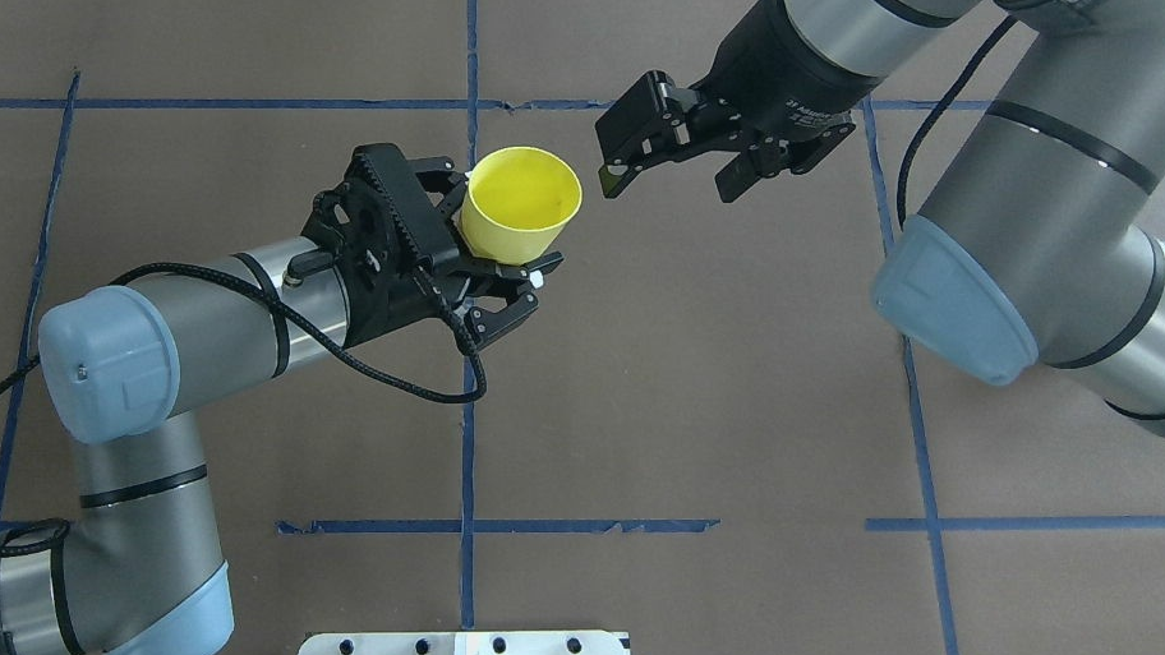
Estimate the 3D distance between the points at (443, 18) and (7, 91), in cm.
44.6
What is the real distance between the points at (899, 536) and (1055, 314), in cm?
44.9
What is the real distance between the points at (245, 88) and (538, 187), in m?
0.39
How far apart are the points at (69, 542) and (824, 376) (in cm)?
61.4
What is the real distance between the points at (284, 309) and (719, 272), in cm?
47.7
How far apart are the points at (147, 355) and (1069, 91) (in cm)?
43.8
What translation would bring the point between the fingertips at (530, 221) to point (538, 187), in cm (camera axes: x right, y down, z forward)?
0.5, -2.5, -0.8
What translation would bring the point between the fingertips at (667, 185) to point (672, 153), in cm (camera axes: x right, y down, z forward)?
-1.2, -1.6, -7.5
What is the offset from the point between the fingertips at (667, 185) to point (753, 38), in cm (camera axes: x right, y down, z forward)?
1.8, -7.2, -13.3
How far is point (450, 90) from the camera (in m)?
0.90
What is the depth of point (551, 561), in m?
0.74
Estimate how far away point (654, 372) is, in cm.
80.1
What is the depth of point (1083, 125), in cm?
36.9
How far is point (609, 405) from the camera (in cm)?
79.2
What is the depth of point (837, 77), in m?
0.44
